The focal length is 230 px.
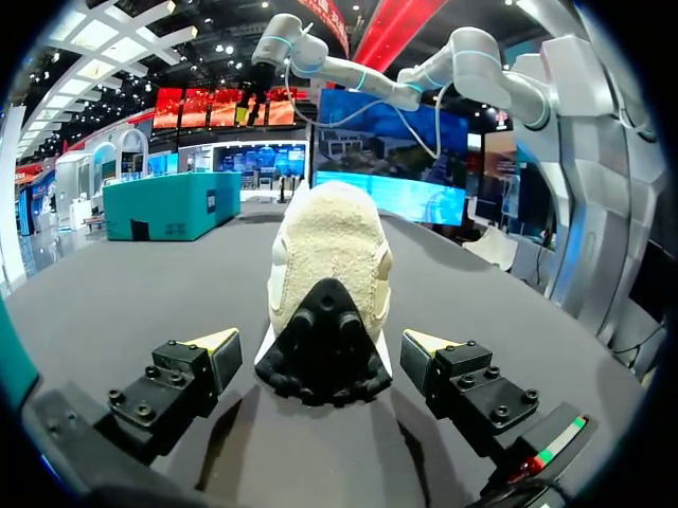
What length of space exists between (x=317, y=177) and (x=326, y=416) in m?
2.421

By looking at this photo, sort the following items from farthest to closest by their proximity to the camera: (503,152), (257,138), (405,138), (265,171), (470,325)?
(265,171) > (257,138) > (503,152) > (405,138) > (470,325)

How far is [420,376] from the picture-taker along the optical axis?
8.3 centimetres

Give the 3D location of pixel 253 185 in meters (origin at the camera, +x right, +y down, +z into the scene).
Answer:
(-2.023, -1.747, 5.353)

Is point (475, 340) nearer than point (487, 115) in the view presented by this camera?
Yes

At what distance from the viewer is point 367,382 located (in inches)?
4.46

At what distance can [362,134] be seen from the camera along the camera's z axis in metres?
2.232

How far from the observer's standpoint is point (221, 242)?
0.405m

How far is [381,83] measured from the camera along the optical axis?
0.584m

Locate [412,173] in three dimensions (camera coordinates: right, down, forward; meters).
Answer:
(0.969, -0.973, 2.467)

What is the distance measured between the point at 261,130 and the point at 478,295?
583.3 cm

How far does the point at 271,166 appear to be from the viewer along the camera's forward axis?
5.271 meters

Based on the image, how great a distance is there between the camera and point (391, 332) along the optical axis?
18.7cm

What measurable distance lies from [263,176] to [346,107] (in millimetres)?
3813

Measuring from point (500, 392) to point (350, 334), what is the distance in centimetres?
6.4

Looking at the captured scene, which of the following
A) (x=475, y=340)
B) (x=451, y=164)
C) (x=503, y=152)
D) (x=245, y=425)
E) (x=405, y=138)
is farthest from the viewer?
(x=503, y=152)

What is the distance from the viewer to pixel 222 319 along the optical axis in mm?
187

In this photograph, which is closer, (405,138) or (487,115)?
(405,138)

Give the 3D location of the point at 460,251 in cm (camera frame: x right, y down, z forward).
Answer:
(28.5, -0.5, 44.2)

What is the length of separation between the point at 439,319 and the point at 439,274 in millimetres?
127

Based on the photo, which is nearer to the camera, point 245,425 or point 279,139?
point 245,425

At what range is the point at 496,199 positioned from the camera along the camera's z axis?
351.9cm

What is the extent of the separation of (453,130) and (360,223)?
322.9cm
